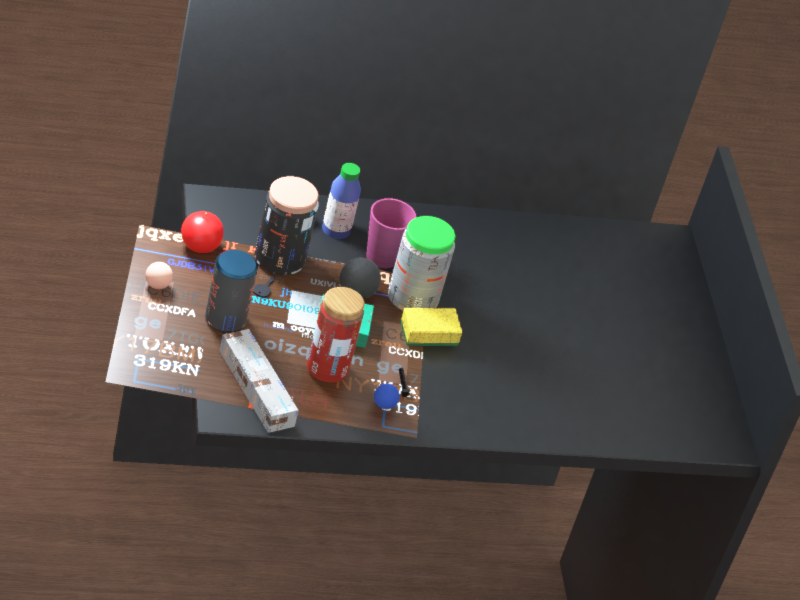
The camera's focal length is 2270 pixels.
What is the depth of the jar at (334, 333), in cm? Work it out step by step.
Real size ≈ 6.4 cm
Edges: (315, 329), (356, 339)
Size in the image = sqrt((356 - 315)^2 + (339 - 329)^2) = 42 px
Depth = focal length * real size / size in the image = 2270 * 6.4 / 42 = 345.9 cm
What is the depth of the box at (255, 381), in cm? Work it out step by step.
Real size ≈ 5.4 cm
Edges: (243, 389), (274, 371)
Size in the image = sqrt((274 - 243)^2 + (389 - 371)^2) = 36 px
Depth = focal length * real size / size in the image = 2270 * 5.4 / 36 = 340.5 cm
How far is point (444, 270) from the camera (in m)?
3.608
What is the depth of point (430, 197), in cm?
415.2
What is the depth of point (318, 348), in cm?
346.7
